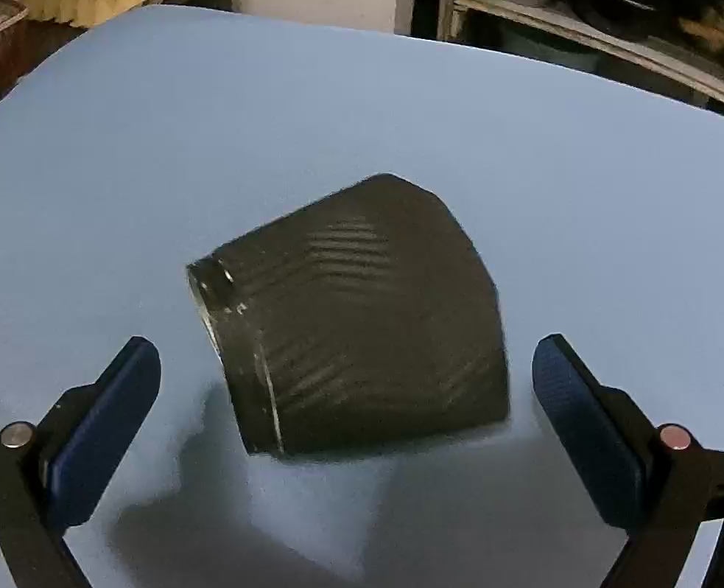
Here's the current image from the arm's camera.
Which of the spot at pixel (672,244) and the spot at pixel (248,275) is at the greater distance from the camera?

The spot at pixel (672,244) is deeper.

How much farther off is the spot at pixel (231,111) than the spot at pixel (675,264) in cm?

4.8 centimeters.

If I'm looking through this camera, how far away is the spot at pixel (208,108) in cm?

Somewhere near 22.1 centimeters.

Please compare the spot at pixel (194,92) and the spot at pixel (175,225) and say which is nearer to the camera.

I'd say the spot at pixel (175,225).

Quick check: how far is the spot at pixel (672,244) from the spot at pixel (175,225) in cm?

My estimate is 22.4 centimeters.

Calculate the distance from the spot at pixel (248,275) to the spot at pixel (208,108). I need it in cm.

I get 16.2 centimeters.

